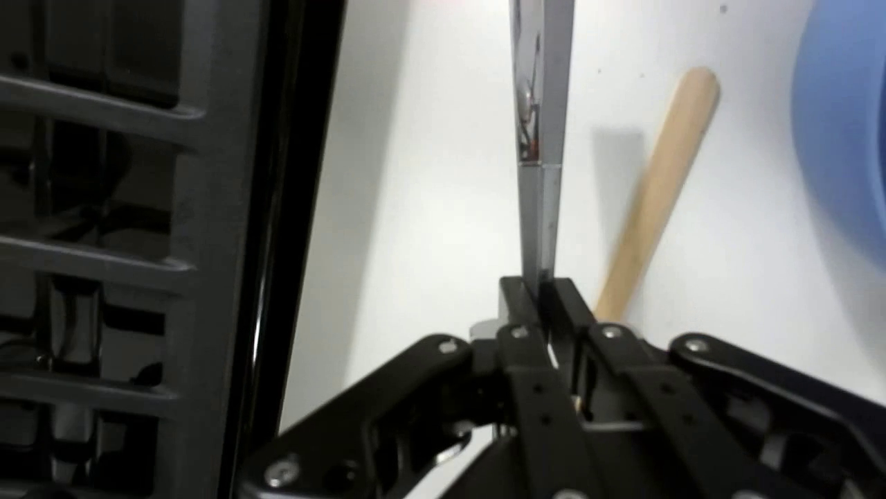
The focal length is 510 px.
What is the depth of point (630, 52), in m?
0.193
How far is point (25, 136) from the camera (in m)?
0.186
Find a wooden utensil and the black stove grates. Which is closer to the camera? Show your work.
Wooden utensil: pixel (657, 186), depth: about 20.9 cm
Black stove grates: pixel (97, 264), depth: about 16.7 cm
Compare the depths: 16.7 < 20.9
Closer: black stove grates
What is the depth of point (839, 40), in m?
0.154
